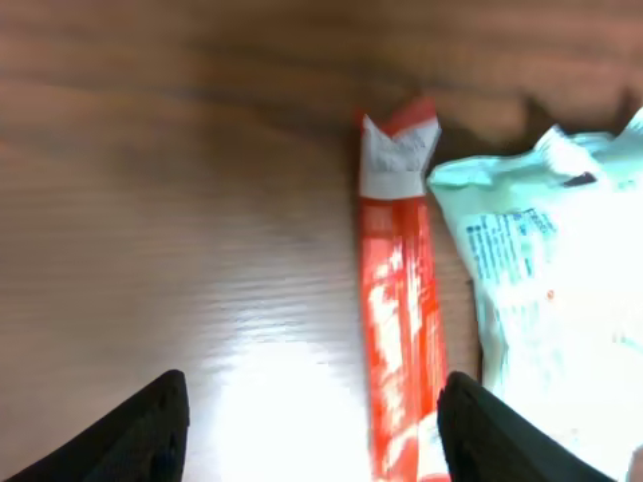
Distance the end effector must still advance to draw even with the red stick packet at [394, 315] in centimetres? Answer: 4.7
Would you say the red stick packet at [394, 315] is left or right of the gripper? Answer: right
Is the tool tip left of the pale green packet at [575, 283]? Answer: yes
